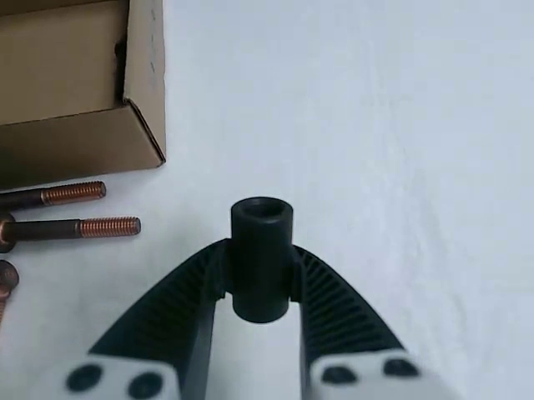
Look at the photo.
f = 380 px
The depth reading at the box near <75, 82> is 23.1 centimetres.
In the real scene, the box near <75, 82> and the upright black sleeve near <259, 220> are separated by 18.3 centimetres, point to point.
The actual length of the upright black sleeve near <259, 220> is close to 4.1 centimetres.
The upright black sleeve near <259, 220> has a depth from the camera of 11.0 centimetres.
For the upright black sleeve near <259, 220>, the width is 2.2 centimetres.
